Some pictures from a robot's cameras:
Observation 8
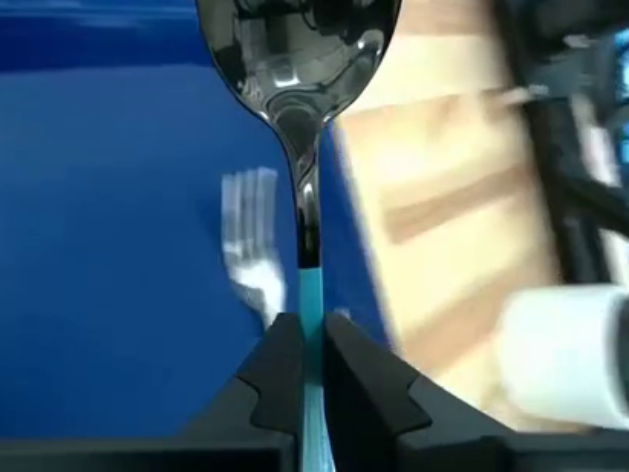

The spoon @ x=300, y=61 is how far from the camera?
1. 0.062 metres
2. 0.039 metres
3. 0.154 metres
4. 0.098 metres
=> 4. 0.098 metres
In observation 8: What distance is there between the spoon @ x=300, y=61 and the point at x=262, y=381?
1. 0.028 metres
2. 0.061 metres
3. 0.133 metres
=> 2. 0.061 metres
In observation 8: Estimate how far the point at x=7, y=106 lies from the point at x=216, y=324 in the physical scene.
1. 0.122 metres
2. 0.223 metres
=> 1. 0.122 metres
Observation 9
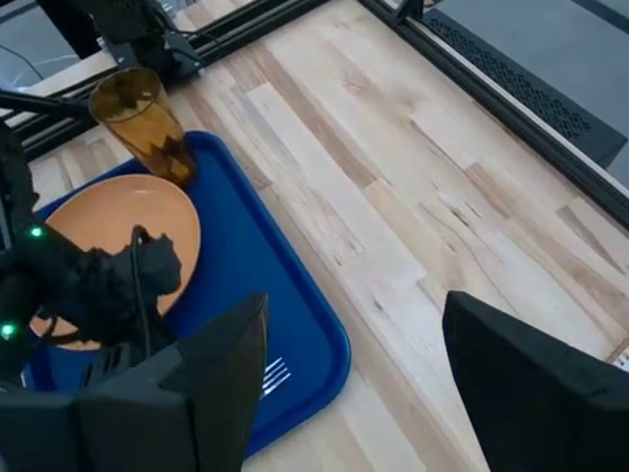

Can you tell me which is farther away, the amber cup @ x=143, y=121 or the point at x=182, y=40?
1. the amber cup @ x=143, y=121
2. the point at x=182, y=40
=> 2. the point at x=182, y=40
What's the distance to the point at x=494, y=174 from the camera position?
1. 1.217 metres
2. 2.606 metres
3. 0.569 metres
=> 3. 0.569 metres
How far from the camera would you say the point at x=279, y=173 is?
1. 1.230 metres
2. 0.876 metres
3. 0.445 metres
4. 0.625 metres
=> 4. 0.625 metres
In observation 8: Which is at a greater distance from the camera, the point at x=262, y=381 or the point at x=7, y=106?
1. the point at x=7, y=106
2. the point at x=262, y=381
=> 1. the point at x=7, y=106
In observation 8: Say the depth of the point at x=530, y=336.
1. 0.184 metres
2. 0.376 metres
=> 2. 0.376 metres
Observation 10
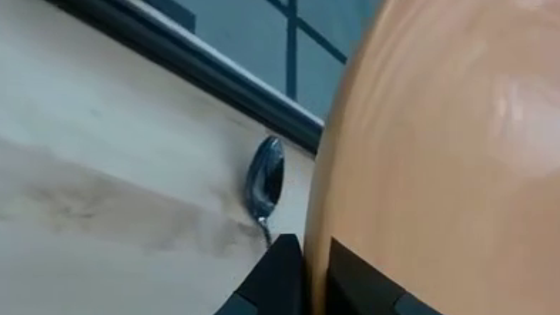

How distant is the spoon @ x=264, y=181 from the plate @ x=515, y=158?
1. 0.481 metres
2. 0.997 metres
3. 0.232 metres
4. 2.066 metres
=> 3. 0.232 metres
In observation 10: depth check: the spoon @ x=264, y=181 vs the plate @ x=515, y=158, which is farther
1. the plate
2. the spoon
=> 2. the spoon
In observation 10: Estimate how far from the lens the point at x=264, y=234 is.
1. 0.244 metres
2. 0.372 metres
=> 2. 0.372 metres
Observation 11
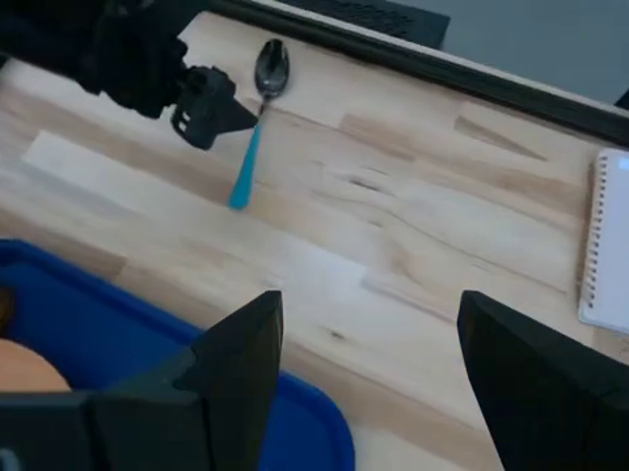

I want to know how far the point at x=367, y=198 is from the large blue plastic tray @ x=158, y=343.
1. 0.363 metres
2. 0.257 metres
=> 2. 0.257 metres
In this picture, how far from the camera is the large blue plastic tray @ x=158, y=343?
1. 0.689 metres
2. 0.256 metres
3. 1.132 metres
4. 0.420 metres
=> 4. 0.420 metres
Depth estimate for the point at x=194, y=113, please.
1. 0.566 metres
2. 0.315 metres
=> 2. 0.315 metres
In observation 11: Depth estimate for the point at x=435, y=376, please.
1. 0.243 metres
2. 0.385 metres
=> 2. 0.385 metres
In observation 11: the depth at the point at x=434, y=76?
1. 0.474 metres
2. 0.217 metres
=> 1. 0.474 metres
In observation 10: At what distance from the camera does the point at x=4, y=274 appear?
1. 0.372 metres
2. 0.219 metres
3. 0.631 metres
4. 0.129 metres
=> 2. 0.219 metres
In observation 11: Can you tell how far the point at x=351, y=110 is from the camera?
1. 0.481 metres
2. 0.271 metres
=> 1. 0.481 metres
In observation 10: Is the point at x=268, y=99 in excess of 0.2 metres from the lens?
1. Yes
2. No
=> 1. Yes
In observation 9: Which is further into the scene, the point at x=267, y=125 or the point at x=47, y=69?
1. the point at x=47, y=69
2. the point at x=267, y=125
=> 1. the point at x=47, y=69
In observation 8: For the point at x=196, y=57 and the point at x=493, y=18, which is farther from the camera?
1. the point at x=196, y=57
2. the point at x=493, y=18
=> 2. the point at x=493, y=18
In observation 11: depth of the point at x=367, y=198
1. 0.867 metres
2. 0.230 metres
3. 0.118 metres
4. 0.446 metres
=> 4. 0.446 metres
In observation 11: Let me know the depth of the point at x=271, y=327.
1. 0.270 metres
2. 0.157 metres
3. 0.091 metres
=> 3. 0.091 metres
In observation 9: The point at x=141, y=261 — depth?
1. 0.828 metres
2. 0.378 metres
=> 2. 0.378 metres
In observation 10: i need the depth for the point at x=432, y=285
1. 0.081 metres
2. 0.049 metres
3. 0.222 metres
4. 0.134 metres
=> 4. 0.134 metres
